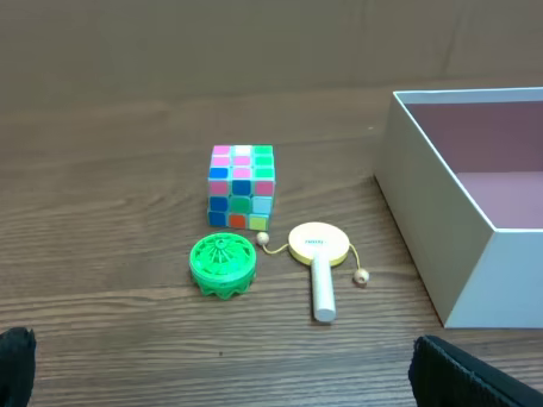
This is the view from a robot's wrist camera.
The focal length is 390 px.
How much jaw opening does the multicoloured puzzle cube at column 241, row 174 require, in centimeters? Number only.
5.6

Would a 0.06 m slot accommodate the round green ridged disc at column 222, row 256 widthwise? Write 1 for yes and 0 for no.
1

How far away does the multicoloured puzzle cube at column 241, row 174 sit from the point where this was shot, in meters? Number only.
0.327

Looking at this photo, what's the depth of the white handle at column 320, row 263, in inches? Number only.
12.0

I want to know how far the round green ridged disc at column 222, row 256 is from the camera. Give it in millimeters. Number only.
302

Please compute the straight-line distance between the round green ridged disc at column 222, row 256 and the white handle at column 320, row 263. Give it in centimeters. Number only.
7.8

